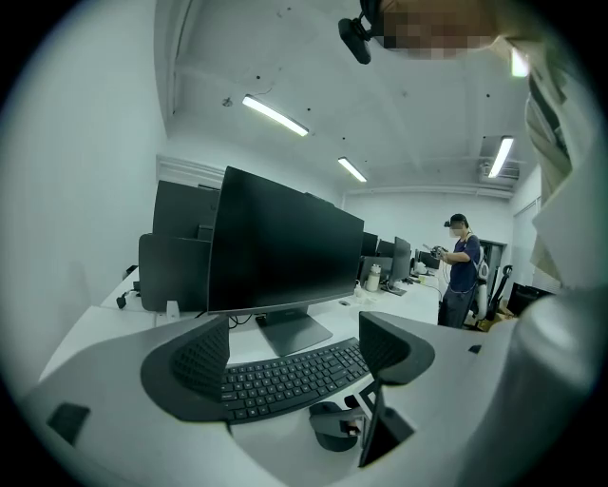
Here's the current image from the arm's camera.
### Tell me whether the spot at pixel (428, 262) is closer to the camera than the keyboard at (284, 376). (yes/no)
no

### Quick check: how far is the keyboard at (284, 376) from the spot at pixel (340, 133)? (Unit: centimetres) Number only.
371.5

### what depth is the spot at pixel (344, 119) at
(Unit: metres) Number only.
2.232

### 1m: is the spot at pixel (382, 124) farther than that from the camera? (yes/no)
yes

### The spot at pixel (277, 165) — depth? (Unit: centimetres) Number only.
330.4

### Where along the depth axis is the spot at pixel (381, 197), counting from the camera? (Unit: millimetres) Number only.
4036

